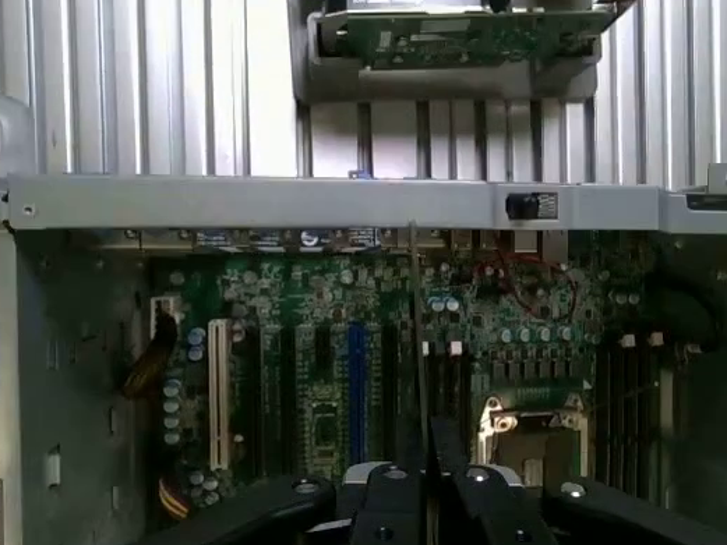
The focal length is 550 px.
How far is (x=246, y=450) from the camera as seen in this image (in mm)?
333

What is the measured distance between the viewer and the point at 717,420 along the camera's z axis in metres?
0.319

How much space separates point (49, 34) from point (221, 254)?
167 millimetres

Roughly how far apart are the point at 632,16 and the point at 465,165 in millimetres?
170

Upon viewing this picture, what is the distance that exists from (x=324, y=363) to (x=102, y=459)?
0.130 meters

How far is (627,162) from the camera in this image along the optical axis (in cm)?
39.0

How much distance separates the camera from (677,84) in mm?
397

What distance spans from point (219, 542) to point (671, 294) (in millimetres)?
354

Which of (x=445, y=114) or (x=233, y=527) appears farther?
(x=445, y=114)

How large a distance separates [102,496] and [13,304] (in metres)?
0.123

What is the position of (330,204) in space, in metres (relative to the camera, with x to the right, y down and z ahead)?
(-0.011, -0.023, 0.187)

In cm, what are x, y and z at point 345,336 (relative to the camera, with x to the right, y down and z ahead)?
(-1.1, 4.0, 34.2)

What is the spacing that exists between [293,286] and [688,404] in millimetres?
265

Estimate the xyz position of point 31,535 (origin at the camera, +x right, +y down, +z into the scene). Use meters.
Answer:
(-0.113, 0.090, 0.187)

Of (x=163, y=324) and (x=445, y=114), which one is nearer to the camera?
(x=163, y=324)

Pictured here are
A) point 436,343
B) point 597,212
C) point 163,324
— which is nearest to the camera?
point 597,212

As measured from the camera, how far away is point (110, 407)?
270 mm

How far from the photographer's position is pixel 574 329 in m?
0.361

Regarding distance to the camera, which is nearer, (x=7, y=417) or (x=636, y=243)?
(x=7, y=417)

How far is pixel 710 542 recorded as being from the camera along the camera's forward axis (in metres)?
0.081

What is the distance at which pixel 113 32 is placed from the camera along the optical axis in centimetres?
33.8

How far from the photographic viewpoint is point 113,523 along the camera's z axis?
10.63 inches

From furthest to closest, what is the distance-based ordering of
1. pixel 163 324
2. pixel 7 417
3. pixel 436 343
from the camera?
pixel 436 343 > pixel 163 324 > pixel 7 417
